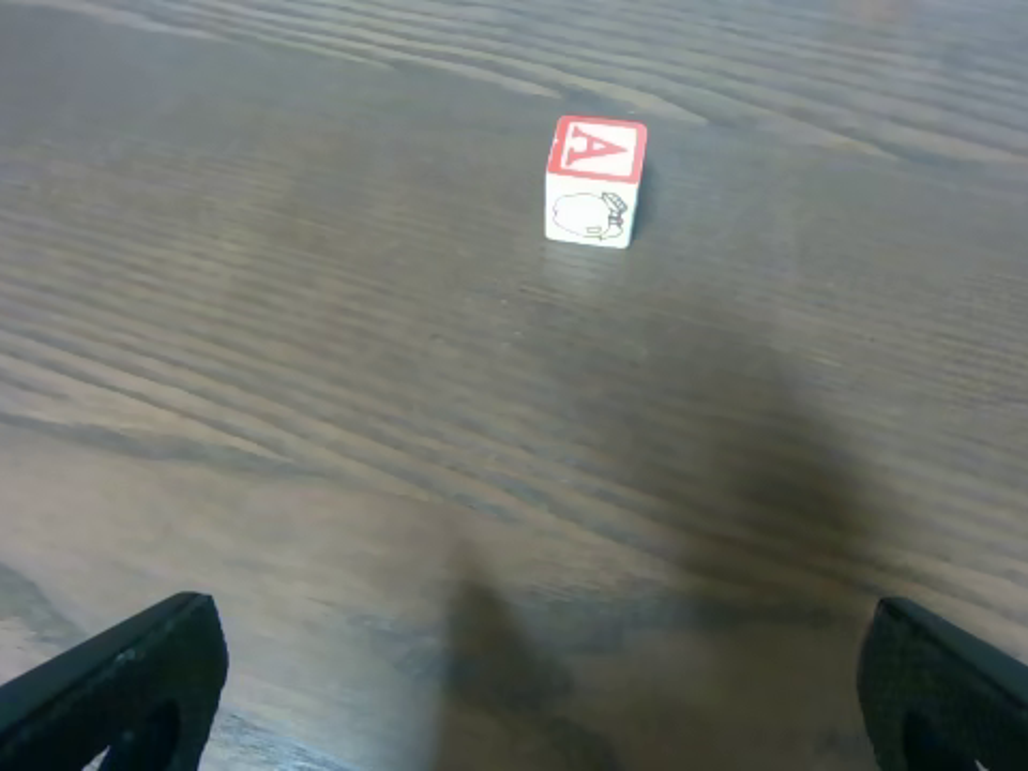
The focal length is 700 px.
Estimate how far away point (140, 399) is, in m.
0.217
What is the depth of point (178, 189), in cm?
26.3
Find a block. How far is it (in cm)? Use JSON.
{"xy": [596, 168], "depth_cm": 22.4}
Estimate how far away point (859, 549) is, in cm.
19.0
